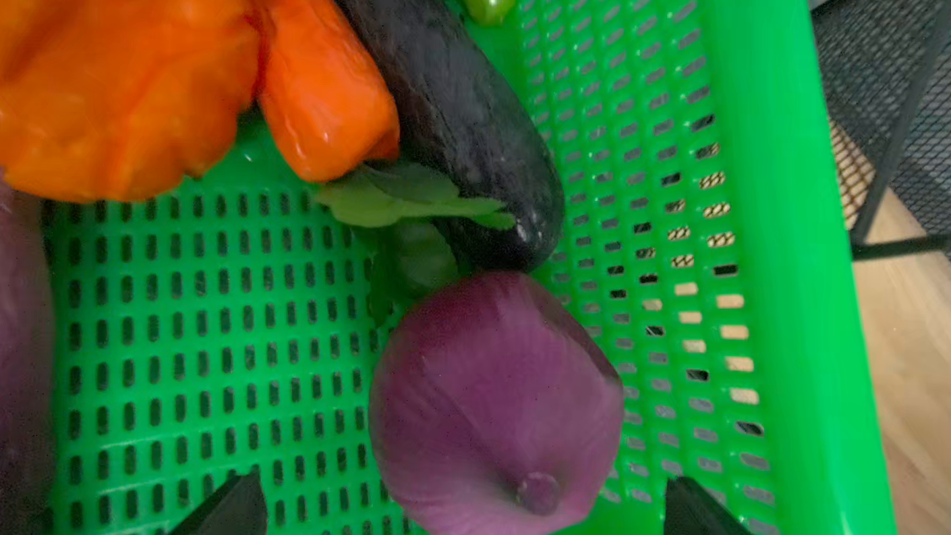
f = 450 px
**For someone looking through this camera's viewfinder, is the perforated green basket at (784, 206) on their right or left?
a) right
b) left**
a)

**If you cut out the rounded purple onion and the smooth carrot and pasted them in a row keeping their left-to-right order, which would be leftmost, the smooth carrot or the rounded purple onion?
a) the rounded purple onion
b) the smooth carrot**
b)

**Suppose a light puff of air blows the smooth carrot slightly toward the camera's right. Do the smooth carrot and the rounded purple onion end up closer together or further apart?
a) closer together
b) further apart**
a)

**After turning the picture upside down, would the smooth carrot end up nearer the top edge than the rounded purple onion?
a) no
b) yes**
a)

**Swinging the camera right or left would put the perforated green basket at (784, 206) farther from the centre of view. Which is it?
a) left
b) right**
a)

